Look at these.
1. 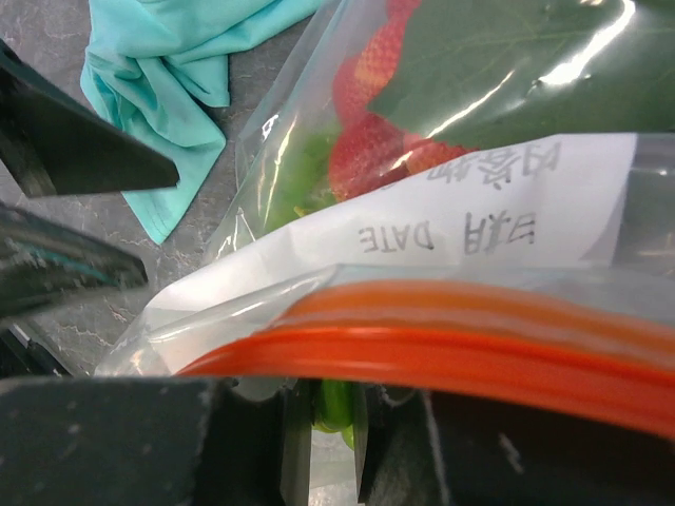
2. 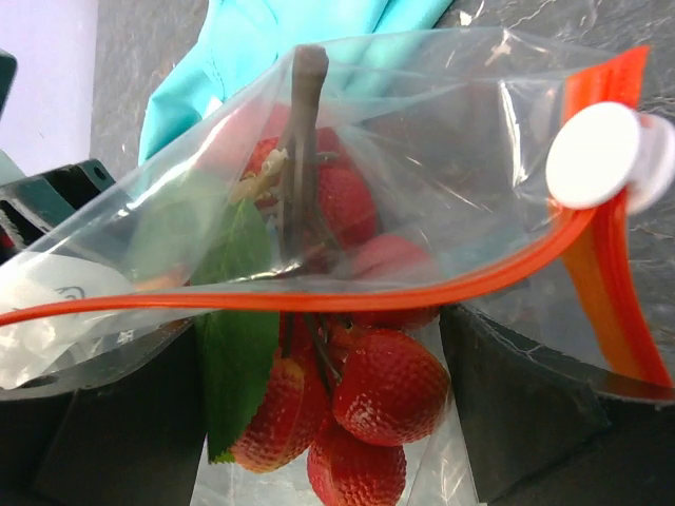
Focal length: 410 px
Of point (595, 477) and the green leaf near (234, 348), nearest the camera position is point (595, 477).
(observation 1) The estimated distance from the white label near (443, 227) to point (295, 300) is 4.1 cm.
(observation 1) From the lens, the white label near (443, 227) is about 9.9 cm away.
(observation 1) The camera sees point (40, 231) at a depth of 12.9 cm.
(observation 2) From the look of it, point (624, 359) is 12.8 cm from the camera.
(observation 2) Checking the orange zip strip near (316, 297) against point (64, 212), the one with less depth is the orange zip strip near (316, 297).
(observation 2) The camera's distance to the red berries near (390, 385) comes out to 11.6 cm.
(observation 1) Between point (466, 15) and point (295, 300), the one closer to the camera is point (295, 300).
